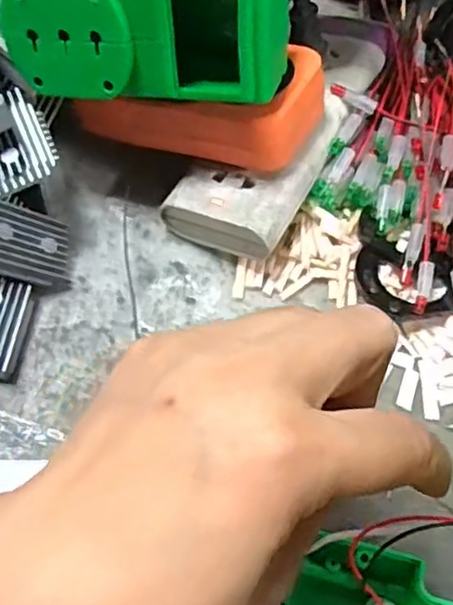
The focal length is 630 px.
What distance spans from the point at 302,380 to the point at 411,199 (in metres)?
0.21

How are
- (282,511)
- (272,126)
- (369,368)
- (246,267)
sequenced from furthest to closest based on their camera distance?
1. (246,267)
2. (272,126)
3. (369,368)
4. (282,511)

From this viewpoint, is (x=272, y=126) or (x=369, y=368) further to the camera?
(x=272, y=126)

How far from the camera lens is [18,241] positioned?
0.29 metres

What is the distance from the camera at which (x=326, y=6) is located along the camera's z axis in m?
0.42

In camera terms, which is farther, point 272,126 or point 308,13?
point 308,13

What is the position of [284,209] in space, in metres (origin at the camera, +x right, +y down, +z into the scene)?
(0.028, -0.045, 0.306)

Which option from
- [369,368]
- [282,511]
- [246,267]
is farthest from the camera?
[246,267]

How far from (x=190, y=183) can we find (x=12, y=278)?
0.10 meters

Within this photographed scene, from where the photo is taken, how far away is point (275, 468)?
135mm

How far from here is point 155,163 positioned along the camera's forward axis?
1.117 ft

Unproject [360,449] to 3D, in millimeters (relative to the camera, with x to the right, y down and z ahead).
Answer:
(31, 34, 146)

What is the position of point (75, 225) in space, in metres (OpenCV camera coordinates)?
(-0.080, -0.041, 0.337)

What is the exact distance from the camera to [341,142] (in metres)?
0.33

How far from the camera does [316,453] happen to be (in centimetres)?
13.8

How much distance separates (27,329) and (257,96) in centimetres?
15.2

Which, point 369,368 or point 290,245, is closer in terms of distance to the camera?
point 369,368

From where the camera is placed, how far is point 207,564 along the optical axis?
135 mm

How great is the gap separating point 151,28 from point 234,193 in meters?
0.09

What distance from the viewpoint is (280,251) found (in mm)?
330

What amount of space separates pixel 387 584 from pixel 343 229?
17.5cm

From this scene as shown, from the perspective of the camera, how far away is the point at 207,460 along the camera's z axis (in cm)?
13.7

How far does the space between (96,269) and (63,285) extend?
0.78 inches
